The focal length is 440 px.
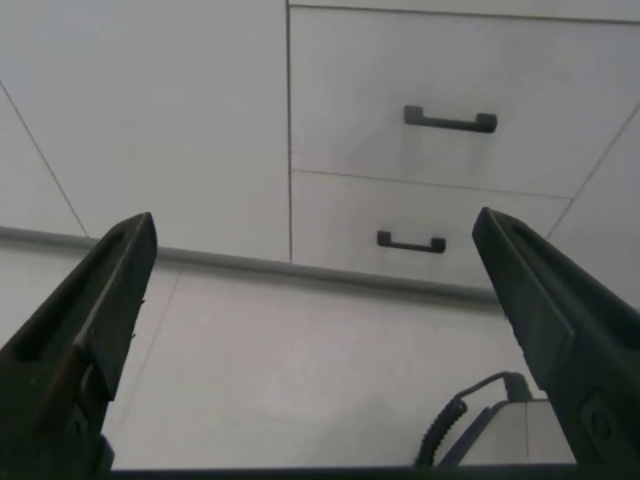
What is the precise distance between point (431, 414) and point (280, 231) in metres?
0.373

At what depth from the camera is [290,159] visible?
554 mm

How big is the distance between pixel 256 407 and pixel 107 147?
1.464 feet

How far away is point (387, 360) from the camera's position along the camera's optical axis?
73.9 centimetres

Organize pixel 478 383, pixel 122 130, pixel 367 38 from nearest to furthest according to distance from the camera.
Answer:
1. pixel 367 38
2. pixel 122 130
3. pixel 478 383

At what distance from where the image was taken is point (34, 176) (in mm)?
634

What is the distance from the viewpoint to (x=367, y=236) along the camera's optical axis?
65.7 centimetres

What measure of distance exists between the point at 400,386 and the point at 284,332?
21.2 cm

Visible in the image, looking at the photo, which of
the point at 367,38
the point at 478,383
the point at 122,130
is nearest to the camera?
the point at 367,38

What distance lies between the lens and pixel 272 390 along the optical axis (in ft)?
2.264

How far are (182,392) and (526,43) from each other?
25.48 inches

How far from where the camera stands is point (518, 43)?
420mm

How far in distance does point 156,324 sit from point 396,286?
1.454 ft

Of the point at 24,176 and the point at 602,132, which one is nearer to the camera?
the point at 602,132

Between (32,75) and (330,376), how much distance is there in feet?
1.966

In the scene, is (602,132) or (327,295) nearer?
(602,132)

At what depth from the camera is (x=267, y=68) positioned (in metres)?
0.461

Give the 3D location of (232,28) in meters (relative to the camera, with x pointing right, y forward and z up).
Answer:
(-0.089, 0.430, 0.212)

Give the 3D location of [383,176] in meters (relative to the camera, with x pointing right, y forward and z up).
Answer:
(0.078, 0.563, 0.080)

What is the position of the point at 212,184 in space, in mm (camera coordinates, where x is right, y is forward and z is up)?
(-154, 606, 78)

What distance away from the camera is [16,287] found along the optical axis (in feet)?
2.590

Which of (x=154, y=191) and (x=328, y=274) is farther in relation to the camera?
(x=328, y=274)

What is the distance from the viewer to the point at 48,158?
1.965 ft
